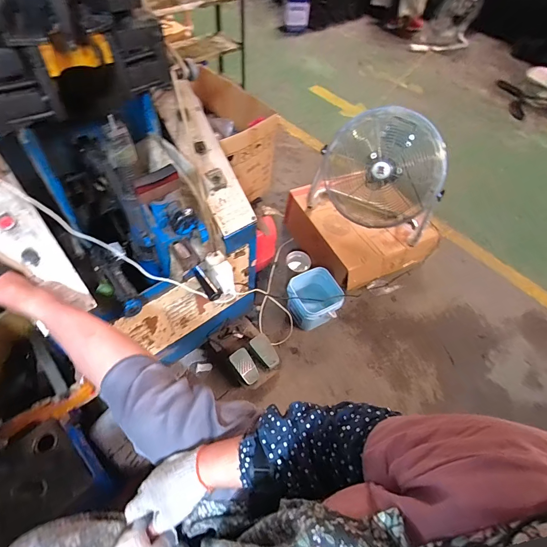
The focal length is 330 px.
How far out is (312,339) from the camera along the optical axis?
154.6 centimetres

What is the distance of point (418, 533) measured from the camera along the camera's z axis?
9.02 inches

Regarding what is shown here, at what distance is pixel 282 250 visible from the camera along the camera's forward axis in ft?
6.012

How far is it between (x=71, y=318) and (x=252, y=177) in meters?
0.961

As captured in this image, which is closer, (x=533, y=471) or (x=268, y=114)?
(x=533, y=471)

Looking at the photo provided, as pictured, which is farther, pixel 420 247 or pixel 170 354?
pixel 420 247

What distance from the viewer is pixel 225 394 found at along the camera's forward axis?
1.385 m

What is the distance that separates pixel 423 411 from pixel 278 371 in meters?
0.659

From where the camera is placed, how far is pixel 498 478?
0.207 metres

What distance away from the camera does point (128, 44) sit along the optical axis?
0.656 metres

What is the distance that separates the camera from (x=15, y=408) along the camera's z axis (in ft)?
3.423

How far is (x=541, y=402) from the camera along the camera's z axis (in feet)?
4.994

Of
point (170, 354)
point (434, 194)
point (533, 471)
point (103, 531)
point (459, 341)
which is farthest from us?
point (459, 341)

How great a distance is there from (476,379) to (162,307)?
145.9 centimetres

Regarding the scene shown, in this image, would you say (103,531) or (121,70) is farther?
(121,70)

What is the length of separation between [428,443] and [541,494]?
84 mm

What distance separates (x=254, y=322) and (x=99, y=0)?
1.215 meters

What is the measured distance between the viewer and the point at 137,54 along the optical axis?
26.92 inches

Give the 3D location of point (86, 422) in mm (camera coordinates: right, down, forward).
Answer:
(-654, 523, 1168)

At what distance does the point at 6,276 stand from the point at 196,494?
60.0 cm

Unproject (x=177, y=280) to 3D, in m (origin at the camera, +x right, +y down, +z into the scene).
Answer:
(-0.276, 0.020, 0.953)

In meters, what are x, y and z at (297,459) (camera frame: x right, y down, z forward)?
(0.032, 0.252, 0.450)

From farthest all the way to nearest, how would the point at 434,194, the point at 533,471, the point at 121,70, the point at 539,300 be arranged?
the point at 539,300 → the point at 434,194 → the point at 121,70 → the point at 533,471
